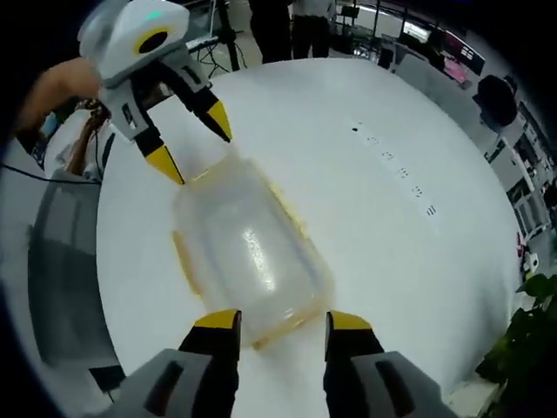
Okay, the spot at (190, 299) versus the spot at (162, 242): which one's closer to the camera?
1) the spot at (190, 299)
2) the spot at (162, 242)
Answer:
1
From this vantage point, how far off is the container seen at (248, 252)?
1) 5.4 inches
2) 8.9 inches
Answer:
2
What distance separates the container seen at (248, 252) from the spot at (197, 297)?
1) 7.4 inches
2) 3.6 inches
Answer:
2
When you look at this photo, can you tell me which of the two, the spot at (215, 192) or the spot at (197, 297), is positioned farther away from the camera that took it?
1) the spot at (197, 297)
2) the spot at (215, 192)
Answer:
2
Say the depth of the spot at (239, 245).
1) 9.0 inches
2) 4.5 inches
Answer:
1
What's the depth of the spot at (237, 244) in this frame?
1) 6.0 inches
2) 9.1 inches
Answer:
2
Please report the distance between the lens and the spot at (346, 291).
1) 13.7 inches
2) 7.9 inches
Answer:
2
